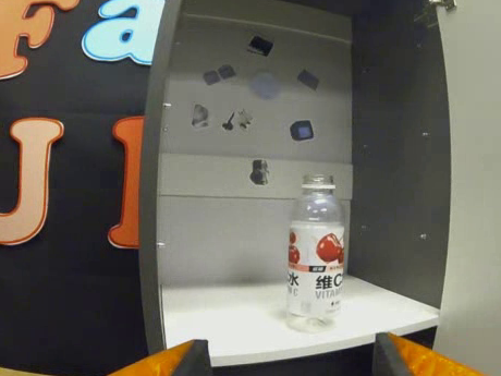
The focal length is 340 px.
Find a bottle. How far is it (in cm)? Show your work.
Position in the image: (318, 219)
Opposite edges: (289, 253), (344, 253)
Span in the image = 344 - 289 = 55 px
Real span: about 6.4 cm
Distance from the camera = focal length * real span / span in the image = 340 * 6.4 / 55 = 39.6 cm
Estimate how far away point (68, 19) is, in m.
0.638
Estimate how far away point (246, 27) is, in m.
0.633
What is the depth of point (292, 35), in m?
0.663
